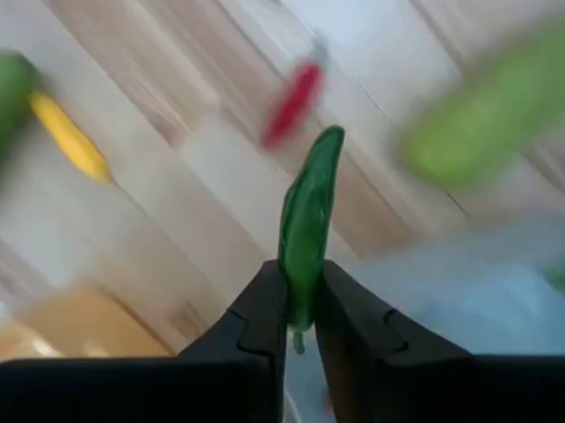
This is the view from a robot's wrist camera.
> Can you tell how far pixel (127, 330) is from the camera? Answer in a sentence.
Looking through the camera, pixel (127, 330) is about 9.4 in away.
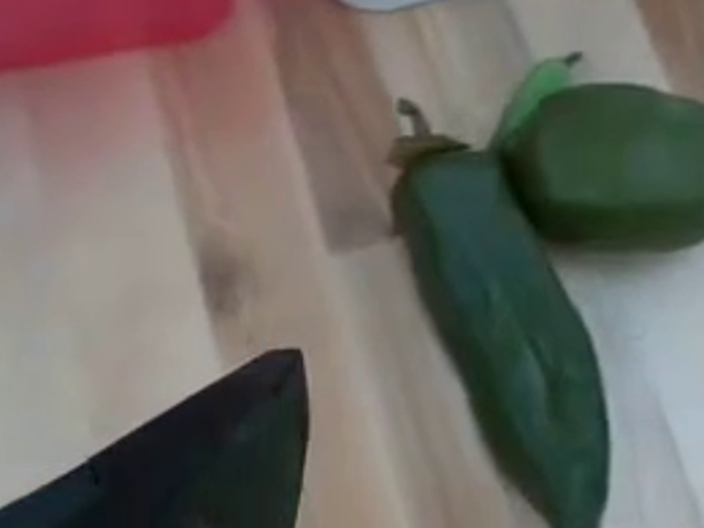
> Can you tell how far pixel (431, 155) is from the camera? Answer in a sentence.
Looking through the camera, pixel (431, 155) is about 10.8 in away.
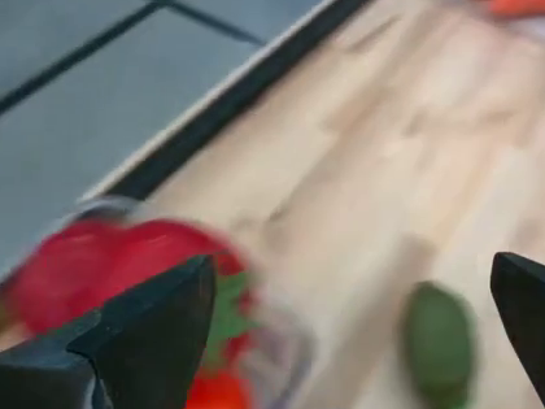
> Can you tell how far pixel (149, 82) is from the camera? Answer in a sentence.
Looking through the camera, pixel (149, 82) is about 66.8 in away.
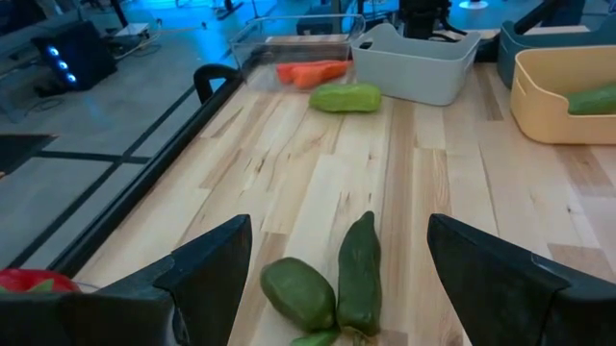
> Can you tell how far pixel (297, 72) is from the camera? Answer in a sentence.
Looking through the camera, pixel (297, 72) is about 23.5 in away.
